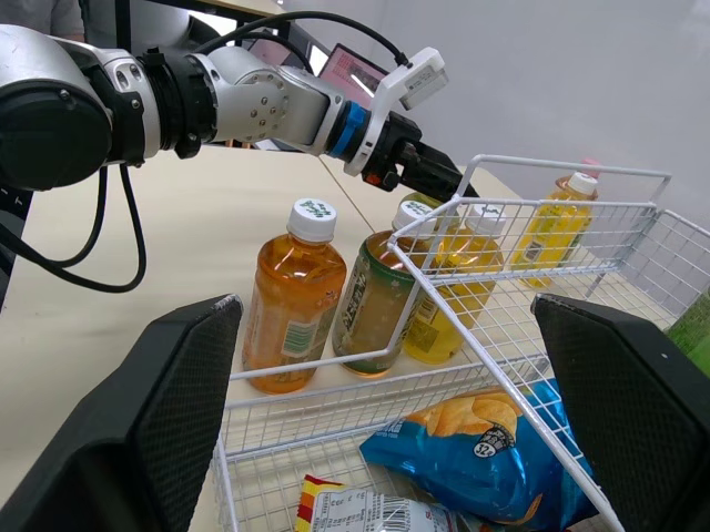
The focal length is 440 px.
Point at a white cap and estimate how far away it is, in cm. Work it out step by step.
Pixel: (312, 221)
Opposite edges: (290, 216), (336, 224)
Span in pixels = √((336 − 290)² + (224 − 216)²) = 47 px
Real span ≈ 2.9 cm
Depth = focal length × real span / span in pixels = 440 × 2.9 / 47 = 27.1 cm
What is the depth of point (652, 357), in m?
0.07
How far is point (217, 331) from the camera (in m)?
0.09
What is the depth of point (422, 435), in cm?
26.2
